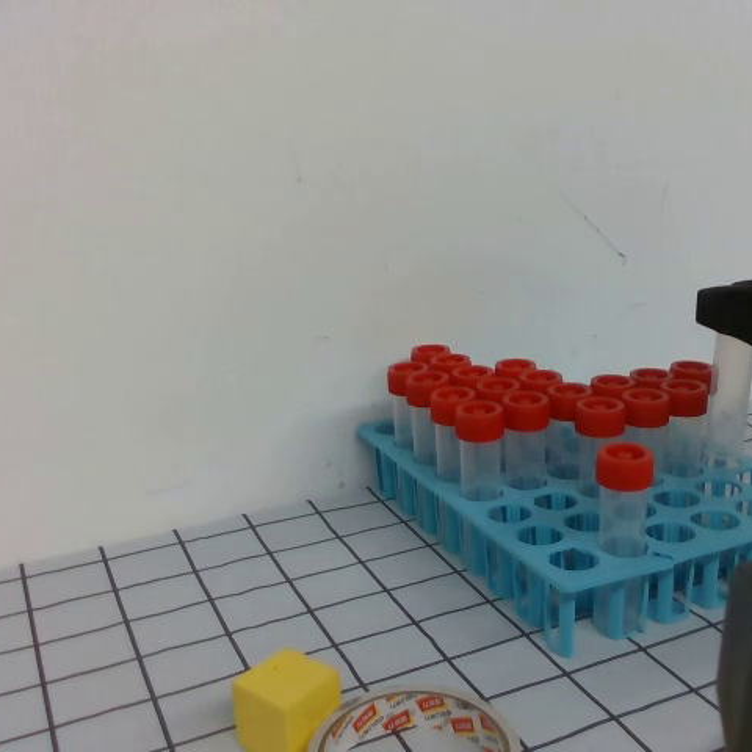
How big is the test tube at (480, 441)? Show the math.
Real size ≈ 6.2 cm
Opposite edges: (480, 400), (480, 500)
Size in pixels = 500 - 400 = 100 px
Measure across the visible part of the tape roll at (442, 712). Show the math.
Real size ≈ 7.8 cm
Opposite edges: (329, 719), (503, 719)
Size in pixels = 503 - 329 = 174 px
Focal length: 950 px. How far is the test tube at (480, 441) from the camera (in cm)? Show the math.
Depth = focal length × real size / size in pixels = 950 × 6.2 / 100 = 58.9 cm
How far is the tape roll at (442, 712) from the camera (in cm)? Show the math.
Depth = focal length × real size / size in pixels = 950 × 7.8 / 174 = 42.6 cm
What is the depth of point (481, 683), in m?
0.484
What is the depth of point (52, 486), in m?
0.606
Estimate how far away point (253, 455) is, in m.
0.662
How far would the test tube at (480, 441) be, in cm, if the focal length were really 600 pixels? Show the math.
Depth = focal length × real size / size in pixels = 600 × 6.2 / 100 = 37.2 cm
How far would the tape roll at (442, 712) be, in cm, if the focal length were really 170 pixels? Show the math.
Depth = focal length × real size / size in pixels = 170 × 7.8 / 174 = 7.6 cm
